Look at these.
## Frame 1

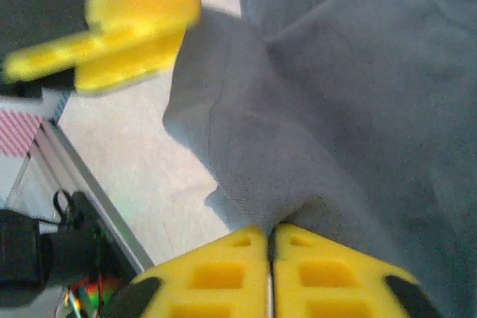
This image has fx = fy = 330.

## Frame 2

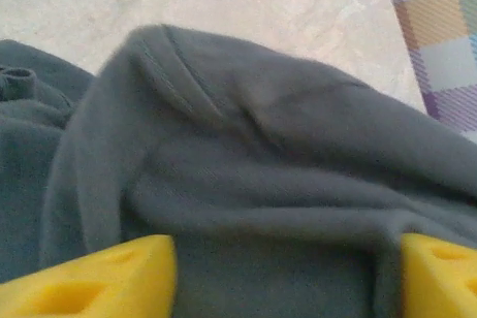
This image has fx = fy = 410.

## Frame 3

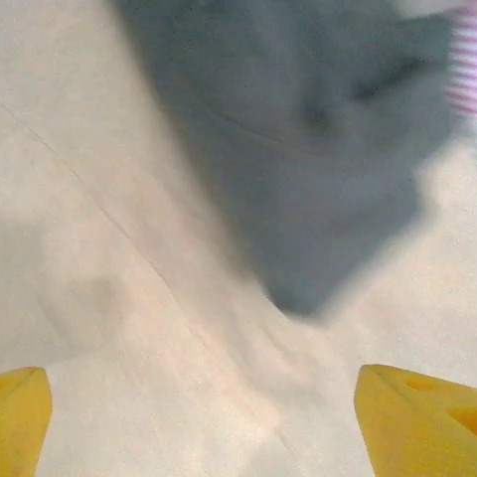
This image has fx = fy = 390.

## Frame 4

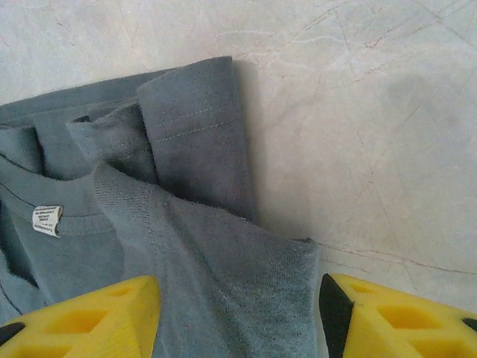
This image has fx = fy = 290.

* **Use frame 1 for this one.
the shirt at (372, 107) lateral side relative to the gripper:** right
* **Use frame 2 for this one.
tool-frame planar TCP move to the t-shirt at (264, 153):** left 0.2 in and up 0.6 in
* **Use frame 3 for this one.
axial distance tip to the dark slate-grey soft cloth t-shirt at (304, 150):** 6.7 in
